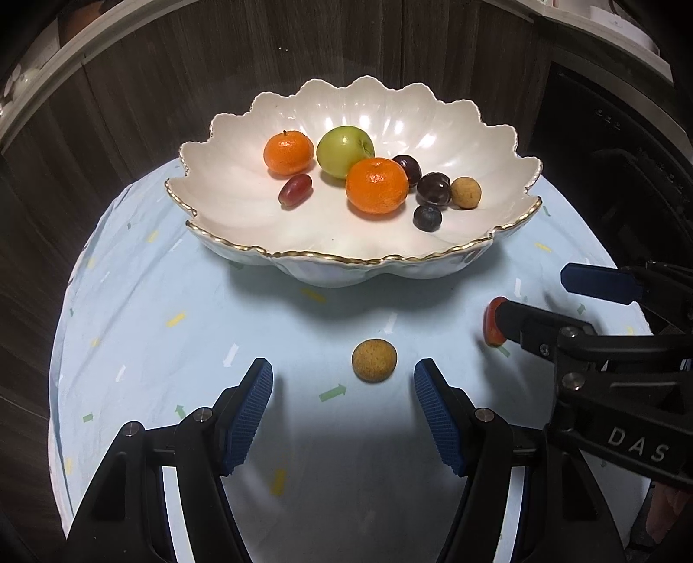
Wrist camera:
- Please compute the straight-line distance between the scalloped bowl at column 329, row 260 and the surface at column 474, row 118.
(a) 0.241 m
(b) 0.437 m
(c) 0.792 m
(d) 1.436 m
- a
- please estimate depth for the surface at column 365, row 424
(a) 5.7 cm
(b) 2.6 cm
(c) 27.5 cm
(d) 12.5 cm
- d
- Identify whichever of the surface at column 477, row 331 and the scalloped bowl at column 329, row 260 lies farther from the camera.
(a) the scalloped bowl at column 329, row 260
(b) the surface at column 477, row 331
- b
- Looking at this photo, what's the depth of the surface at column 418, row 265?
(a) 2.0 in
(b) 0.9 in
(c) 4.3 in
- c
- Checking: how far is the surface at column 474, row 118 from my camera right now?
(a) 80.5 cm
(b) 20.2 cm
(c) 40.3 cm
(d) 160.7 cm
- b
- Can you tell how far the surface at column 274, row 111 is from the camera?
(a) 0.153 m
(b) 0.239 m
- b
